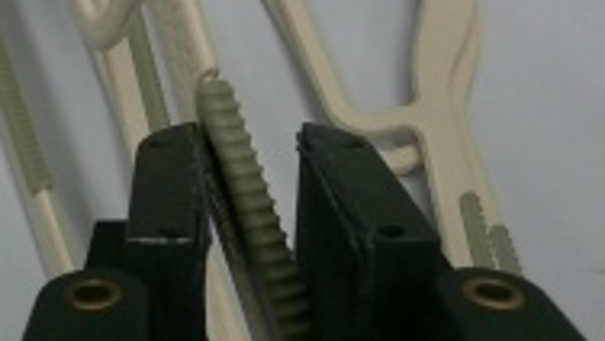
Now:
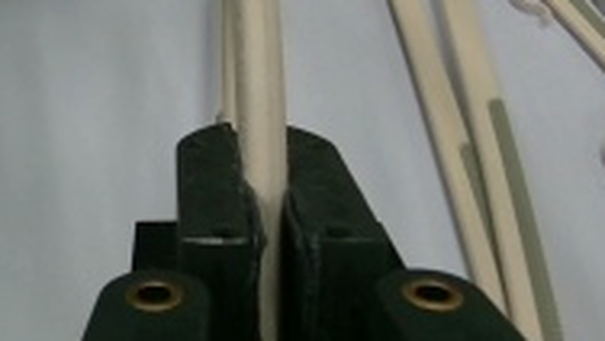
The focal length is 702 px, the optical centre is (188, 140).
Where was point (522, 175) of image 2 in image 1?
out of view
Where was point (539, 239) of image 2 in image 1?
out of view
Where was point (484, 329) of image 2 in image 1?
on the gripper
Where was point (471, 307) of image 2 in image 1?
on the gripper
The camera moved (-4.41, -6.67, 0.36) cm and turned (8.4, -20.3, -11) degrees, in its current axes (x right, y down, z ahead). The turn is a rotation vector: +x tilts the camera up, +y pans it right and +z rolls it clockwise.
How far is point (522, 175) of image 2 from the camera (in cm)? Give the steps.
Same point in image 1: out of view, so can't triangulate
Depth ≈ 24.2 cm
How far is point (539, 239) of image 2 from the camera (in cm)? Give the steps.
Same point in image 1: out of view, so can't triangulate
Depth ≈ 22.6 cm
